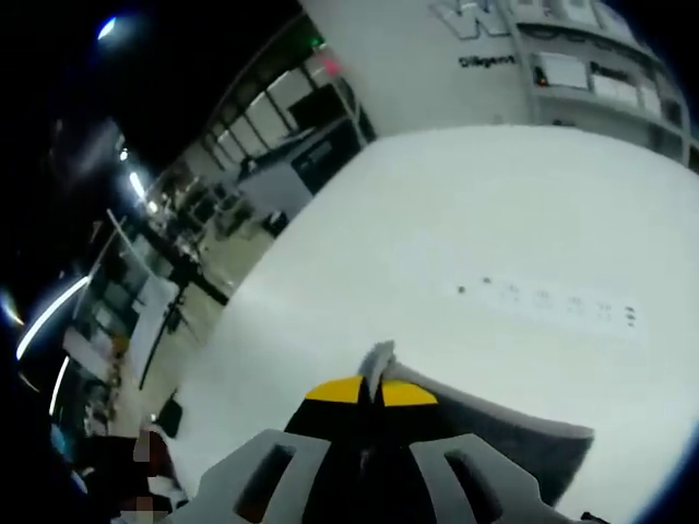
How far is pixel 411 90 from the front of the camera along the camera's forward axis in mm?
1724

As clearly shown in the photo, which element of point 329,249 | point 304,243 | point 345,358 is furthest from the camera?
point 304,243

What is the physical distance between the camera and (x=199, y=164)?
152.49 inches

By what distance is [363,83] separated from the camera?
176.6 cm

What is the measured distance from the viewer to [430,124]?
6.451 ft

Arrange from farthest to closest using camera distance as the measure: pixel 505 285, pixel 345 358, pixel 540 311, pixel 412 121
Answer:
pixel 412 121, pixel 345 358, pixel 505 285, pixel 540 311

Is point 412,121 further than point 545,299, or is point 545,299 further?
point 412,121

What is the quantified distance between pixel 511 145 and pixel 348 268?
1.600ft

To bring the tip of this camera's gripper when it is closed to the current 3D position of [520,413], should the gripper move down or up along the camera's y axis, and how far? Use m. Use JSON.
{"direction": "down", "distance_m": 0.072}

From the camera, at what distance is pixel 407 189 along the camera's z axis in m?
0.455

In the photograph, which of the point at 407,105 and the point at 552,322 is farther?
the point at 407,105

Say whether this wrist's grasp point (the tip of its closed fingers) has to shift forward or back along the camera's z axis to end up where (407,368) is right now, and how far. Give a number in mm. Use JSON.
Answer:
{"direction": "forward", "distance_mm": 87}

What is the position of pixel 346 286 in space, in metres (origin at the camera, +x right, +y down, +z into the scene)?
(-0.027, 0.021, 0.348)

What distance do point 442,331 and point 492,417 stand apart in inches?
4.34

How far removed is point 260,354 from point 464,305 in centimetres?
31.2

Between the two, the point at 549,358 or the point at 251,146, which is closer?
the point at 549,358

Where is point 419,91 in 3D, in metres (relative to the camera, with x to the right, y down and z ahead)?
(0.539, -1.788, 1.709)

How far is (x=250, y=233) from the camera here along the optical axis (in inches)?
108.27

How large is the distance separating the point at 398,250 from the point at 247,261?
2.370 meters

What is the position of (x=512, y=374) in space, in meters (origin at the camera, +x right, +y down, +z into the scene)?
(0.142, 0.098, 0.173)

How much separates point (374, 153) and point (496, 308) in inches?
26.07

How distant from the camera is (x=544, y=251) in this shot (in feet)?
0.765

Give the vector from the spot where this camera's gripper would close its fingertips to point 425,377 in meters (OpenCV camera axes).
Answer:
(0.050, 0.050, 0.084)

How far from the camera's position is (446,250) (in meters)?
0.309

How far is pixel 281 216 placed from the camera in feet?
6.708

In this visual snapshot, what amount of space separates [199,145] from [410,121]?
15.898 ft

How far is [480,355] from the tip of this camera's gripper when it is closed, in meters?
0.132
